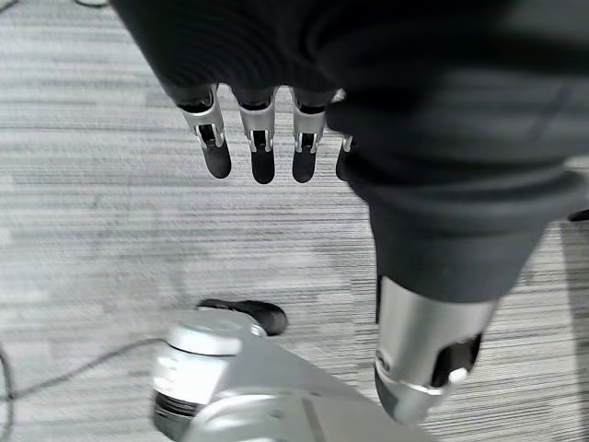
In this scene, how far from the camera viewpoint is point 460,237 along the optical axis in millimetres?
66

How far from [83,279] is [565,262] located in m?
1.121

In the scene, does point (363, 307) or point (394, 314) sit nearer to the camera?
point (394, 314)

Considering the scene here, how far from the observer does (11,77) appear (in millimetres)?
579

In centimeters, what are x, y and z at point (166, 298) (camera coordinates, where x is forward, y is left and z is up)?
(57.4, 26.5, -11.9)

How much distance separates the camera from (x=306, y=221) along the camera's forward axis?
0.632 m

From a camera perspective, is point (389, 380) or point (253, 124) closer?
point (389, 380)

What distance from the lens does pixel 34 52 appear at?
58.9 centimetres

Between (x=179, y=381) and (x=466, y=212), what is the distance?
11.17 inches

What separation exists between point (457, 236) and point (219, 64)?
0.252ft

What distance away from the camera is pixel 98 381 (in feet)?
1.759

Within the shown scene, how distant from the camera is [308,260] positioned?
621 mm

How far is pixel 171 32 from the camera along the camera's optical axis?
0.070m

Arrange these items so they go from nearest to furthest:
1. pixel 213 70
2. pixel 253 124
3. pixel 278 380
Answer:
1. pixel 213 70
2. pixel 253 124
3. pixel 278 380

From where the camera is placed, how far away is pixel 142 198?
591 millimetres

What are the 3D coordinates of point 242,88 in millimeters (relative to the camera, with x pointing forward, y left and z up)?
(95, 19, 50)

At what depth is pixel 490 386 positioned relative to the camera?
2.193 feet

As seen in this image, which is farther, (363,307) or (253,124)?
(363,307)

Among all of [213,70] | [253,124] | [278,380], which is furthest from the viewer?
[278,380]

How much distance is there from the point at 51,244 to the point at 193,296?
28.8 centimetres

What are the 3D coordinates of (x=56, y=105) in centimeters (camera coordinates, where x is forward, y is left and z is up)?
(58.7, 49.7, 27.5)

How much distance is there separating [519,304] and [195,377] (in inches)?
30.45

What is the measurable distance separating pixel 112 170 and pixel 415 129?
68.0 cm
